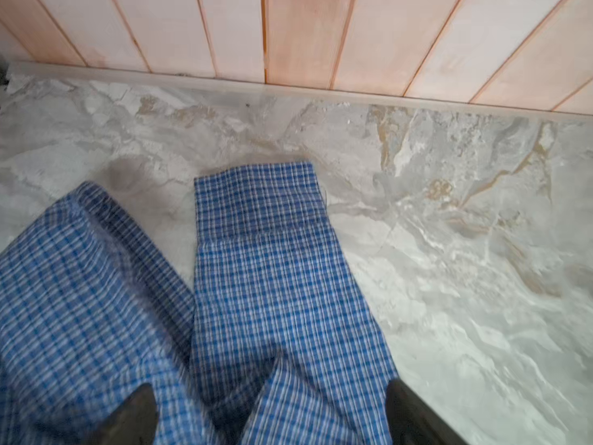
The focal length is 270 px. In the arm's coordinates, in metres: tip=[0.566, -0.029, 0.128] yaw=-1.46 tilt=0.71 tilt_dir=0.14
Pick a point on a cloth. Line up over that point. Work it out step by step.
Cloth: at (260, 356)
Spot straight below the gripper: (272, 352)
Gap right in the image: about -0.009 m
Gap up in the image: about -0.002 m
Image right, in the arm's axes = (cos(yaw), sin(yaw)) = (cos(-1.46), sin(-1.46)) = (0.111, -0.994)
Image up, in the arm's axes = (-sin(yaw), cos(yaw)) = (0.994, 0.111)
Move = gap right * image right + gap up * image up = -0.009 * (0.111, -0.994) + (-0.002) * (0.994, 0.111) = (-0.003, 0.009) m
New position = tip + move = (0.566, -0.029) + (-0.003, 0.009) = (0.563, -0.020) m
Length of the move = sqrt((-0.003)^2 + 0.009^2) = 0.009 m
Lined up already (within 0.02 m)? 0.009 < 0.02, so yes
